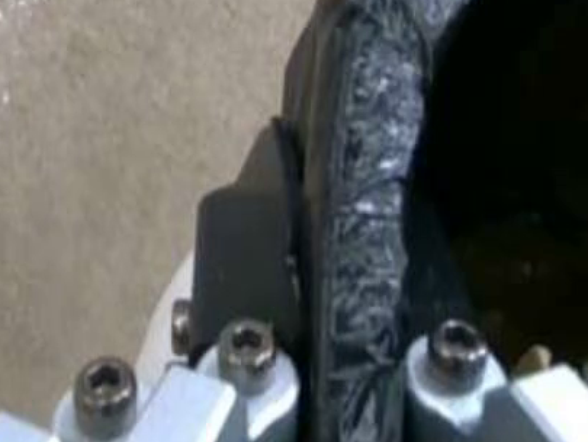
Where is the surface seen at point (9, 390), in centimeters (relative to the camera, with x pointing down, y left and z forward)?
(9.0, 20.2, 49.1)

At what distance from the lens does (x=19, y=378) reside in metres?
0.50

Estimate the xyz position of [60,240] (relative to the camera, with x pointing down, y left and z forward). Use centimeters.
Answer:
(1.1, 18.4, 54.6)

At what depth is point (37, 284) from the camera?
0.53m

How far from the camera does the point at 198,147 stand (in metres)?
0.63

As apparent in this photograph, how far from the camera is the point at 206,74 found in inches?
26.25

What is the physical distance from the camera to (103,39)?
627mm

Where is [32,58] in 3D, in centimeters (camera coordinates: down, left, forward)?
(-10.4, 22.4, 58.8)

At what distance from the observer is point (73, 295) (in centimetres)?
53.6

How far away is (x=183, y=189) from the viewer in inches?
24.04

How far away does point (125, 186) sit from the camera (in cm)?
58.7

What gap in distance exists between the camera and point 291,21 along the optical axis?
740mm
